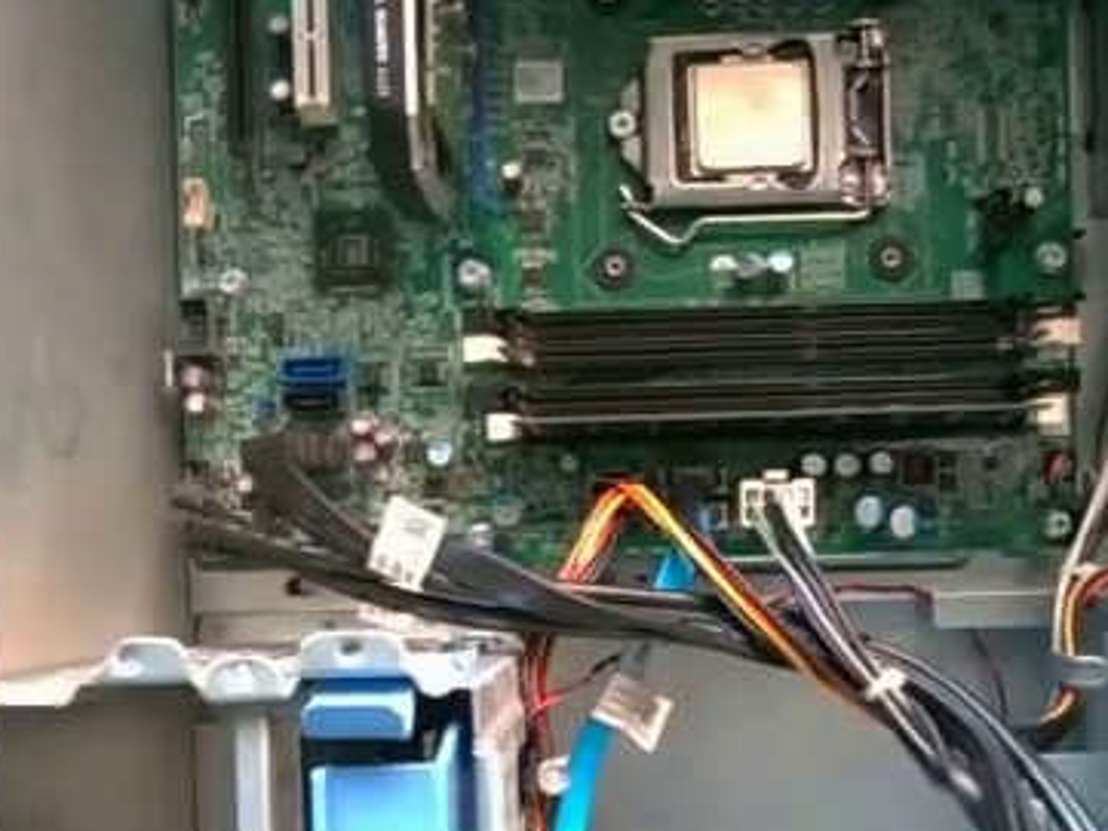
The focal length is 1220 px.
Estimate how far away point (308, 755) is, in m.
0.20
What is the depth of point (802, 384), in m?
0.32
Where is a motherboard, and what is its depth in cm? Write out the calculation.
Position in the image: (606, 160)
Endpoints: (182, 205), (1072, 205)
Apparent span = 1072 - 182 = 890 px
True span ≈ 24.2 cm
Depth = focal length · true span / apparent span = 1220 · 24.2 / 890 = 33.2 cm
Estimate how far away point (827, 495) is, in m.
0.33
